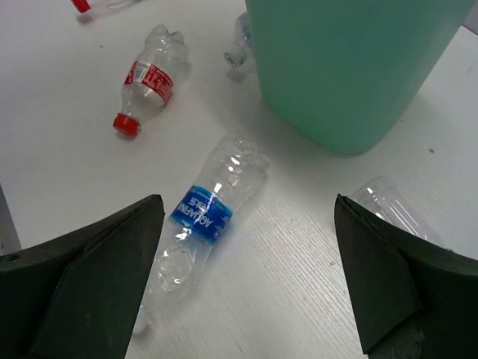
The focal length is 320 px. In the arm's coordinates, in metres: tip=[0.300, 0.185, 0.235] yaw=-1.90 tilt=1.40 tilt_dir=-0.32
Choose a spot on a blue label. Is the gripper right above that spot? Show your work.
Blue label: pixel (200, 212)
Spot straight below the gripper: (262, 285)
Error right in the picture ≈ -0.061 m
Error up in the picture ≈ 0.062 m
Picture right, in the arm's axes = (cos(yaw), sin(yaw)) = (cos(-1.90), sin(-1.90)) = (-0.323, -0.946)
Picture up, in the arm's axes = (-sin(yaw), cos(yaw)) = (0.946, -0.323)
Move = error right × picture right + error up × picture up = -0.061 × (-0.323, -0.946) + 0.062 × (0.946, -0.323) = (0.078, 0.038) m
Goal = tip + move = (0.300, 0.185) + (0.078, 0.038) = (0.378, 0.223) m
Length of the move = √(0.078² + 0.038²) = 0.087 m
Lined up (within 0.02 m)? 0.087 ≥ 0.02, so no
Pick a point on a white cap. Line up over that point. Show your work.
White cap: pixel (234, 56)
Spot straight below the gripper: (262, 285)
Error right in the picture ≈ -0.039 m
Error up in the picture ≈ 0.297 m
Picture right, in the arm's axes = (cos(yaw), sin(yaw)) = (cos(-1.90), sin(-1.90)) = (-0.323, -0.946)
Picture up, in the arm's axes = (-sin(yaw), cos(yaw)) = (0.946, -0.323)
Move = error right × picture right + error up × picture up = -0.039 × (-0.323, -0.946) + 0.297 × (0.946, -0.323) = (0.294, -0.059) m
Goal = tip + move = (0.300, 0.185) + (0.294, -0.059) = (0.594, 0.126) m
Length of the move = √(0.294² + (-0.059)²) = 0.300 m
Lined up already (within 0.02 m)? 0.300 ≥ 0.02, so no
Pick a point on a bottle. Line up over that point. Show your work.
Bottle: pixel (155, 74)
Spot straight below the gripper: (262, 285)
Error right in the picture ≈ -0.143 m
Error up in the picture ≈ 0.257 m
Picture right, in the arm's axes = (cos(yaw), sin(yaw)) = (cos(-1.90), sin(-1.90)) = (-0.323, -0.946)
Picture up, in the arm's axes = (-sin(yaw), cos(yaw)) = (0.946, -0.323)
Move = error right × picture right + error up × picture up = -0.143 × (-0.323, -0.946) + 0.257 × (0.946, -0.323) = (0.289, 0.052) m
Goal = tip + move = (0.300, 0.185) + (0.289, 0.052) = (0.589, 0.237) m
Length of the move = √(0.289² + 0.052²) = 0.294 m
Lined up already (within 0.02 m)? 0.294 ≥ 0.02, so no
